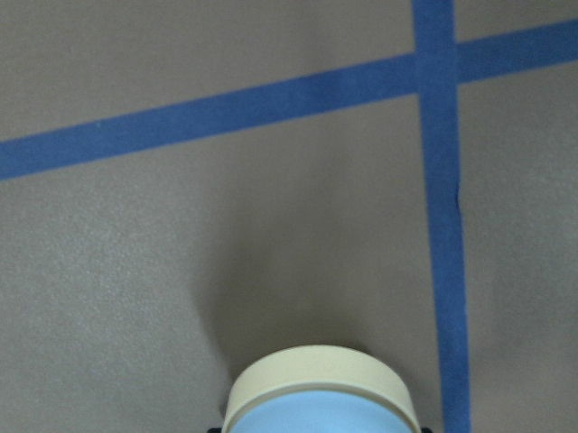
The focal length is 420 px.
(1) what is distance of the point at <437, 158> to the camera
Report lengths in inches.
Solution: 5.0 in
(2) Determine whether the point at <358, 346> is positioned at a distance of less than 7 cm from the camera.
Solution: no
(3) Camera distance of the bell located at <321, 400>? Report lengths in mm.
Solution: 114 mm
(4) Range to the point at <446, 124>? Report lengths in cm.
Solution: 12.4 cm
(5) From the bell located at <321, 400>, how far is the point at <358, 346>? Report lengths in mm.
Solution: 45 mm
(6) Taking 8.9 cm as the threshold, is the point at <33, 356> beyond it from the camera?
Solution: yes
